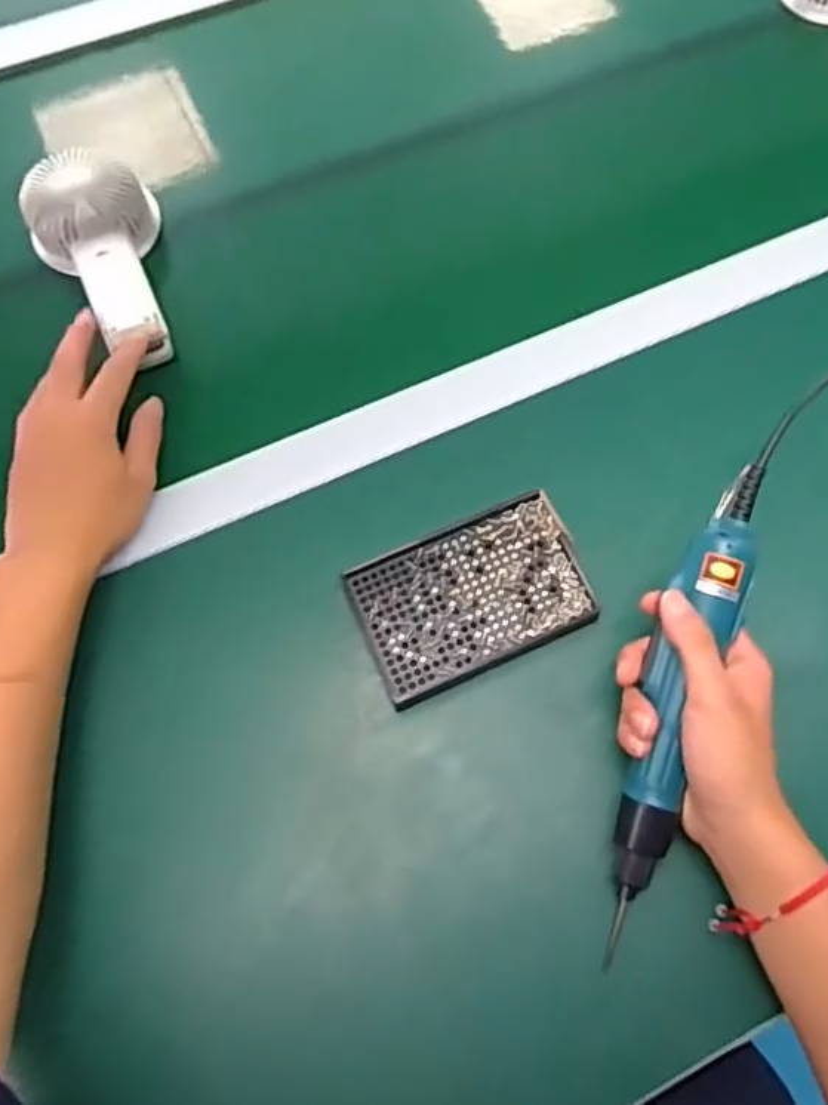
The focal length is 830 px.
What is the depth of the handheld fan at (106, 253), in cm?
59.5
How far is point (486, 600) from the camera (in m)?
0.51
